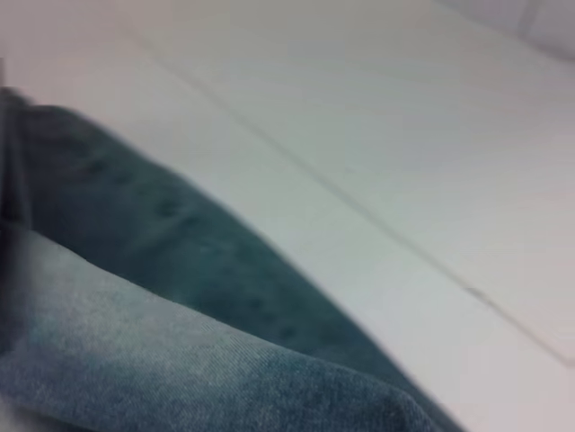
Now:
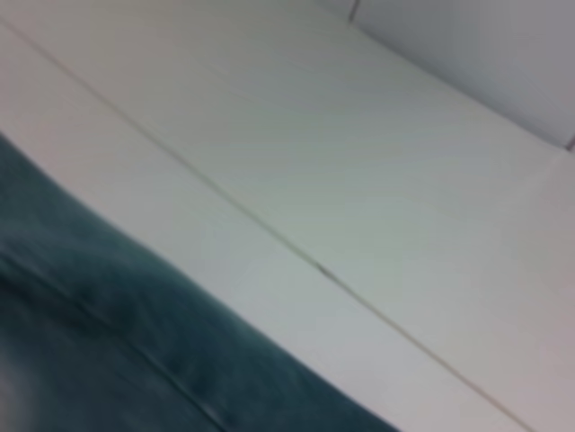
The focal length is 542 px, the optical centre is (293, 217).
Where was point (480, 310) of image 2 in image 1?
out of view
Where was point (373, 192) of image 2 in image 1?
[527, 197]
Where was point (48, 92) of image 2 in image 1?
[235, 128]
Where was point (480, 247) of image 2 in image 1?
out of view
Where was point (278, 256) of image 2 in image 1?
[430, 263]
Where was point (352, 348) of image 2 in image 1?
[499, 348]
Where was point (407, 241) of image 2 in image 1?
[562, 246]
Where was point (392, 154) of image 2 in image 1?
[549, 156]
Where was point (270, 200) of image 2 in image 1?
[422, 210]
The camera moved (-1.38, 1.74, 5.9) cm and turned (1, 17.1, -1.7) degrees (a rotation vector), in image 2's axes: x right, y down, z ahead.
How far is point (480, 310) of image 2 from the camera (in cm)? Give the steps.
In image 1: out of view, so can't triangulate
Estimated depth ≈ 39.1 cm
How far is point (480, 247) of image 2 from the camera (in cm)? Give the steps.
In image 1: out of view, so can't triangulate
Estimated depth ≈ 45.9 cm
